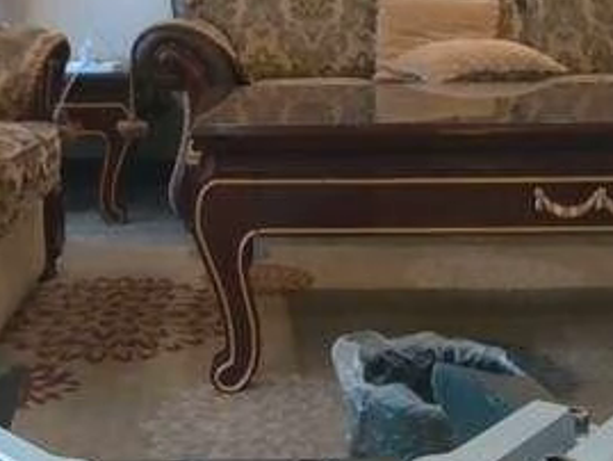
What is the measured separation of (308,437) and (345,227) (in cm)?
37.7

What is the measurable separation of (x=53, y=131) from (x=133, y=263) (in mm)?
612

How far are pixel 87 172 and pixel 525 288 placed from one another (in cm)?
172.0

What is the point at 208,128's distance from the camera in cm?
152.4

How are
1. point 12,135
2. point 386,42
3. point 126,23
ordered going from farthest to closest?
1. point 126,23
2. point 386,42
3. point 12,135

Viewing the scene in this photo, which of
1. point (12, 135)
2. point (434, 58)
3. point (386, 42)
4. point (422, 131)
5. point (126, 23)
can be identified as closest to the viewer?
point (422, 131)

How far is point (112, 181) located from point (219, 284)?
134.6 centimetres

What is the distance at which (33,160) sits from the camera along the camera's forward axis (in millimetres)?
1832

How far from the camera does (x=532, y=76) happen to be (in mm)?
2855

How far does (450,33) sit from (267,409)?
2.021 metres

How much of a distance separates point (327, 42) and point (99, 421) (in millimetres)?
2087

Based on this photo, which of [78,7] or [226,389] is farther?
[78,7]

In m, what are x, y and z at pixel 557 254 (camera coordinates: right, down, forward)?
(0.710, 0.064, 2.716)

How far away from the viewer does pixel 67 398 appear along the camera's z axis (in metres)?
1.663

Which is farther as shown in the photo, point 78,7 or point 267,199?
point 78,7

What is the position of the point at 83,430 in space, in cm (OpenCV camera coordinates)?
(-38.8, 34.6, 154.4)

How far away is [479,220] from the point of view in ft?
5.532

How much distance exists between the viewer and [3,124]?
6.592ft

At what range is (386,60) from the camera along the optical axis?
10.684 feet

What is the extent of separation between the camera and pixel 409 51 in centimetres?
325.5

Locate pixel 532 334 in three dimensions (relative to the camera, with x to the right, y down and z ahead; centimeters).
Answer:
(48.9, 22.5, 208.4)

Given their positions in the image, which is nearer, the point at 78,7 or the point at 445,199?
the point at 445,199

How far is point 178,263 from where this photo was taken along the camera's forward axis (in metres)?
2.548
